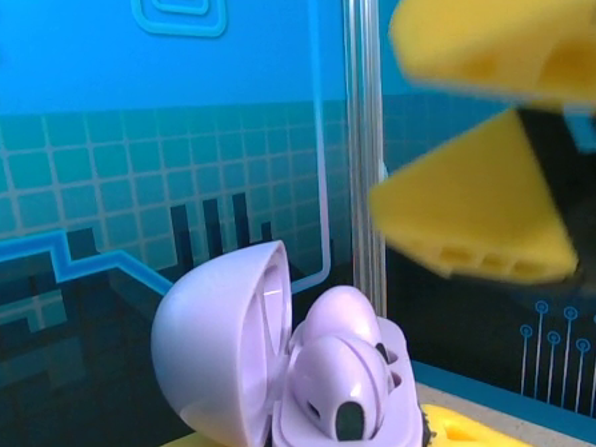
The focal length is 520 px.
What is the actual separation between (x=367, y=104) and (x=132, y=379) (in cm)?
48.1

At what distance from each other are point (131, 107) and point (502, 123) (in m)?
0.463

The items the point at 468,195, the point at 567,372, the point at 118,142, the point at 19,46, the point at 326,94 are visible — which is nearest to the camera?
the point at 468,195

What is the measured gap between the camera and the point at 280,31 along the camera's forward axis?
0.677 meters

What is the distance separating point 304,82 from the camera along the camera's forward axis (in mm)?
714

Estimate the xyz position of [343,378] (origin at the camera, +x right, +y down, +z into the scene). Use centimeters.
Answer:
(0.6, 1.9, 6.2)

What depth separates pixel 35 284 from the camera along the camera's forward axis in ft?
1.643

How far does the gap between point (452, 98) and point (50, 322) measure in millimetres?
543

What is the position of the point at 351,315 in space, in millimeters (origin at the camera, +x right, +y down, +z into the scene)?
(8, 14, 79)

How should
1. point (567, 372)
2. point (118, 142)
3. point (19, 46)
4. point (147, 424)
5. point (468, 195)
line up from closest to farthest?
1. point (468, 195)
2. point (19, 46)
3. point (118, 142)
4. point (147, 424)
5. point (567, 372)

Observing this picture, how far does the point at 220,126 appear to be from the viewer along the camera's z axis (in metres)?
0.628

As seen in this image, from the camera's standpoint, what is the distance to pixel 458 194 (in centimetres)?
15.1

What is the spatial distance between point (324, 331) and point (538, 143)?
0.114m

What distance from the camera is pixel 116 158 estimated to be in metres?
0.546

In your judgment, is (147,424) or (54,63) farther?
(147,424)

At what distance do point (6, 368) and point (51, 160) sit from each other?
195 mm

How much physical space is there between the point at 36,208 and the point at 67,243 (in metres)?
0.043

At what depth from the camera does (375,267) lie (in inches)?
32.12

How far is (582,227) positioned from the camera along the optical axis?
14.6cm

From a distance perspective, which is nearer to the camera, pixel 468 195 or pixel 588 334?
pixel 468 195

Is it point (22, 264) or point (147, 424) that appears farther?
point (147, 424)

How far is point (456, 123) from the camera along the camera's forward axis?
68.8cm

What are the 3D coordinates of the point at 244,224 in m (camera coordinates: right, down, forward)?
(-0.066, 0.002, 0.667)
